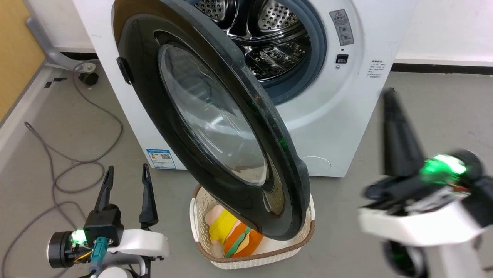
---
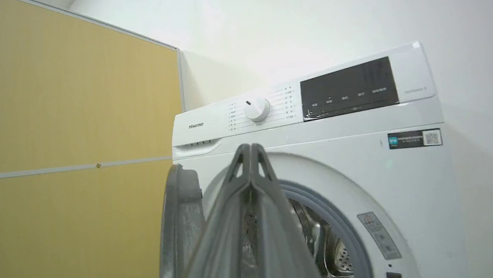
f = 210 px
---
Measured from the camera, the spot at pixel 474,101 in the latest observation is 59.4cm away.
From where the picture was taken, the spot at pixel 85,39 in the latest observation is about 89.3cm away.
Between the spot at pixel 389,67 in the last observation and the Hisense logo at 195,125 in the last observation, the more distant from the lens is the Hisense logo at 195,125 in the last observation.
